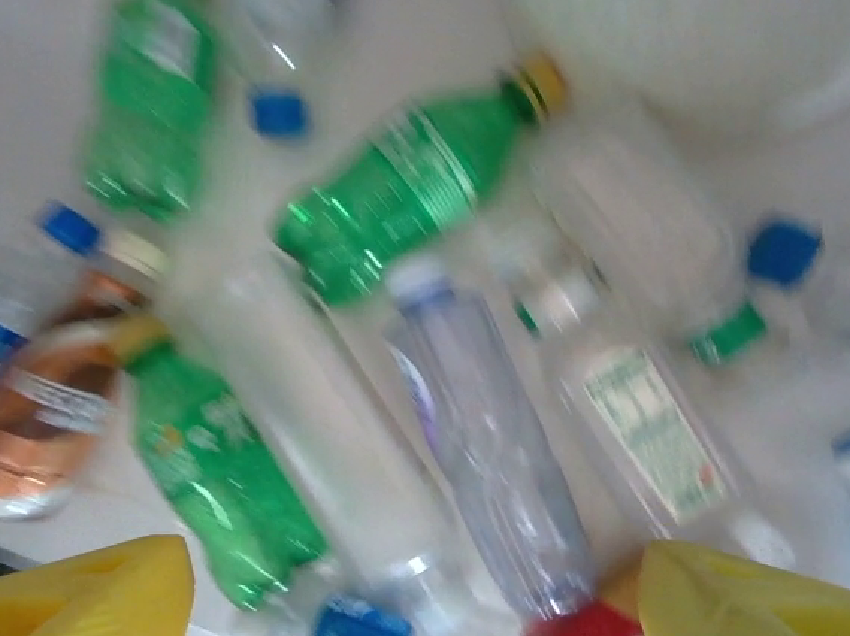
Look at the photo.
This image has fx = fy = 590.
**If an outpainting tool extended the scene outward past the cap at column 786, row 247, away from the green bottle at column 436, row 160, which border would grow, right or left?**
right

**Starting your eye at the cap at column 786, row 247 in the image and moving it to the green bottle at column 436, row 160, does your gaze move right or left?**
left

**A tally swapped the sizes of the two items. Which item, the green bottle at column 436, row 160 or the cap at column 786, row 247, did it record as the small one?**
the green bottle

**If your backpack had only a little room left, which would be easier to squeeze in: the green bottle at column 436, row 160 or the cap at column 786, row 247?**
the cap

